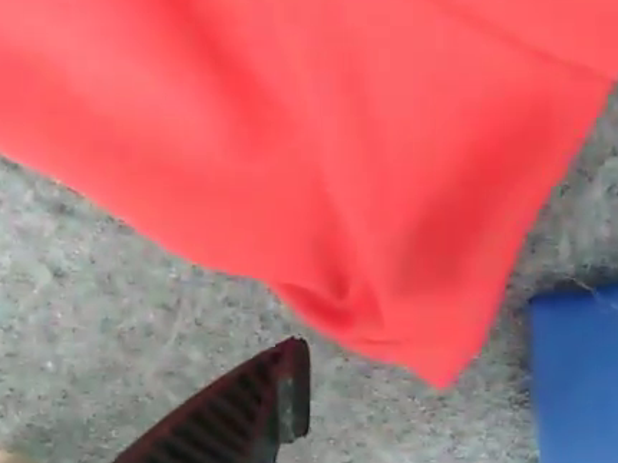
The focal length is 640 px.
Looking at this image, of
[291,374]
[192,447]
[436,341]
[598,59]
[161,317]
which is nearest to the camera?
[192,447]

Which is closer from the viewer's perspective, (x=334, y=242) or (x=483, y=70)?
(x=483, y=70)

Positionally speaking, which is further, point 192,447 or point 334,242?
point 334,242

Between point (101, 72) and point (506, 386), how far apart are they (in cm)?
14.7

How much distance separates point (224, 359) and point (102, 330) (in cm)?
4.0

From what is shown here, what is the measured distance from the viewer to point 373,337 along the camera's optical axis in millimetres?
174

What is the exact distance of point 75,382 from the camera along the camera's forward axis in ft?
0.73

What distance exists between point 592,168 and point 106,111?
0.404ft

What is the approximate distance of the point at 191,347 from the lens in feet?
0.69

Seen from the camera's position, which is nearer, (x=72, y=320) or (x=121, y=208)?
(x=121, y=208)

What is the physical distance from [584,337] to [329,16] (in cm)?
10.8

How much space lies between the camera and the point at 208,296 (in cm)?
20.0

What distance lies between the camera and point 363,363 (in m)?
0.20

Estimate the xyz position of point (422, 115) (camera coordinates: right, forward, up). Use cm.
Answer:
(2.5, 14.5, 2.6)

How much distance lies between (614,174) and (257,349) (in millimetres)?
118

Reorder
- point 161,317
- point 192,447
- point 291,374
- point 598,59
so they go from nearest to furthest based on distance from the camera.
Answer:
point 192,447 < point 291,374 < point 598,59 < point 161,317

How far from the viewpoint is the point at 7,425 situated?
0.23m

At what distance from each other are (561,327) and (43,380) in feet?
0.55

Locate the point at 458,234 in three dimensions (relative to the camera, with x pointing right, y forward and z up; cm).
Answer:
(3.7, 15.7, -0.1)

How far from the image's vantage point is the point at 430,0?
13.5 centimetres

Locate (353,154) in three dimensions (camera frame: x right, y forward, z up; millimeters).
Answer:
(10, 150, 18)

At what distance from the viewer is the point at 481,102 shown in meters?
0.14

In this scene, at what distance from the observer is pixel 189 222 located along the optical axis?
7.13 inches
